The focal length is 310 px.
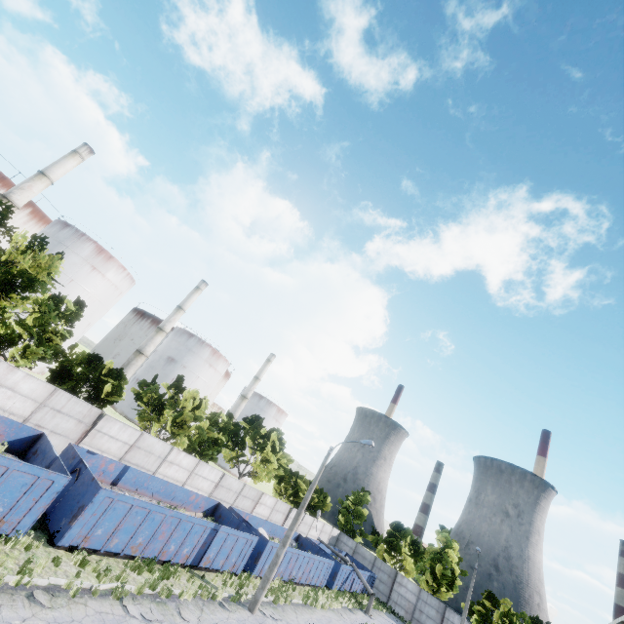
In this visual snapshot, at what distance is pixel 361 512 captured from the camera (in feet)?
153

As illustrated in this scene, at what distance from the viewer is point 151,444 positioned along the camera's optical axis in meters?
20.9

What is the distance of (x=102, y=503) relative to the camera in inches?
489

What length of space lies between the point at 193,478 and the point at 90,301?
31.6 m

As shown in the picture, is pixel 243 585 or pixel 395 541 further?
pixel 395 541

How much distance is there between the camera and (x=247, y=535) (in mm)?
18984

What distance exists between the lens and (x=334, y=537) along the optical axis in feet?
140

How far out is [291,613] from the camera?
61.6 ft

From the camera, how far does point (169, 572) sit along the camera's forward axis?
14.2 metres

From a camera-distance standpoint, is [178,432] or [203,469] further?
[203,469]

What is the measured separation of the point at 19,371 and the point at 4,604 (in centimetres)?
1043

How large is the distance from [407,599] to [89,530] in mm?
40067

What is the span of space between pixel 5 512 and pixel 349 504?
45.8m

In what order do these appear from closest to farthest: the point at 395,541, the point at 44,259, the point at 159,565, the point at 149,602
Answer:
the point at 149,602 → the point at 159,565 → the point at 44,259 → the point at 395,541

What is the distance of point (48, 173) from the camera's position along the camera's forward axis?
1455 inches

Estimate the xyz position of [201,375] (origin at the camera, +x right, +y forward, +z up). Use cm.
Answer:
(-2022, 5700, -1167)

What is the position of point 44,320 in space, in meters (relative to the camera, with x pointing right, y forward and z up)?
(-15.70, 18.30, -0.49)

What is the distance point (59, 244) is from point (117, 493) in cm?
4054

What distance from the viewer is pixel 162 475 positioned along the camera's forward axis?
858 inches

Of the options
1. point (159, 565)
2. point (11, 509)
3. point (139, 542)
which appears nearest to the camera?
point (11, 509)

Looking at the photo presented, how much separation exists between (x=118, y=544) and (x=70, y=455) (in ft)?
14.7

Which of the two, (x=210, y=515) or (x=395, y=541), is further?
(x=395, y=541)

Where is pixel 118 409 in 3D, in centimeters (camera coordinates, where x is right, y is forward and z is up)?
(-3204, 5166, -1606)
